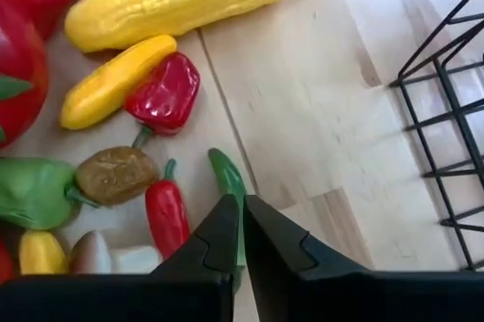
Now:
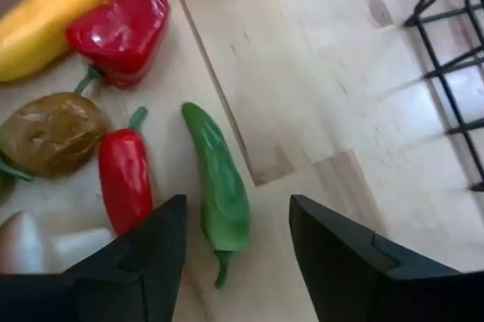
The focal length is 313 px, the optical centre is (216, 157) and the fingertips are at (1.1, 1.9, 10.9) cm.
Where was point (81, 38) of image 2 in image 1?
[139, 108]
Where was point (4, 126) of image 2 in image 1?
[81, 168]
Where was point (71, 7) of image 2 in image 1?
[128, 76]
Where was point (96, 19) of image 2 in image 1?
[148, 91]
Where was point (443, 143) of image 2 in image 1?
[418, 185]
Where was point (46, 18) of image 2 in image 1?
[110, 86]
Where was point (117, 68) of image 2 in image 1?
[162, 126]
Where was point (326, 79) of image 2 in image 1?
[323, 130]
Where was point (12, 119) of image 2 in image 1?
[87, 163]
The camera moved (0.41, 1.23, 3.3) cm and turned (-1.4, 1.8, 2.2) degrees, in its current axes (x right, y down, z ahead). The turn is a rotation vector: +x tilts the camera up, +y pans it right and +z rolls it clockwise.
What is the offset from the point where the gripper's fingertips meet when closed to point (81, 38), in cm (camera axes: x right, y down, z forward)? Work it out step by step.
Same point in image 1: (139, 108)
Lens distortion: small
Without the rotation = (139, 108) rotated by (1.4, -1.8, -2.2) degrees = (126, 103)
Disparity in y = 103 − 38 = 65 px
Pixels from centre = 103 − 157 = -54 px
Depth = (focal length × move down − pixels from centre × move ahead) ÷ disparity = (313 × 1.23 − (-54) × 3.3) ÷ 65 = (384.99 − (-178.2)) ÷ 65 = 563.19 ÷ 65 = 8.7 cm
Right of the camera = (x − centre x) × depth ÷ focal length = (81 − 216) × 8.7 ÷ 313 = -3.8 cm
Down from the camera = (y − centre y) × depth ÷ focal length = (38 − 157) × 8.7 ÷ 313 = -3.3 cm
Offset = (right, down, depth) − fingertips = (-3.8, -3.3, 8.7) − (1.1, 1.9, 10.9) = (-4.9, -5.2, -2.2) cm
If I closed now, would that point be between the fingertips? no
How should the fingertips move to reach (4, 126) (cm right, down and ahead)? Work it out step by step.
Same point in image 1: (81, 168)
Lens distortion: small
Without the rotation = (81, 168) rotated by (1.4, -1.8, -2.2) degrees = (70, 166)
Disparity in x = 70 − 4 = 66 px
Pixels from centre = 70 − 216 = -146 px
Depth = (focal length × move right − pixels from centre × move ahead) ÷ disparity = (313 × 0.41 − (-146) × 3.3) ÷ 66 = (128.33 − (-481.8)) ÷ 66 = 610.13 ÷ 66 = 9.2 cm
Right of the camera = (x − centre x) × depth ÷ focal length = (4 − 216) × 9.2 ÷ 313 = -6.2 cm
Down from the camera = (y − centre y) × depth ÷ focal length = (126 − 157) × 9.2 ÷ 313 = -0.9 cm
Offset = (right, down, depth) − fingertips = (-6.2, -0.9, 9.2) − (1.1, 1.9, 10.9) = (-7.3, -2.8, -1.7) cm
If I closed now, would that point be between the fingertips? no
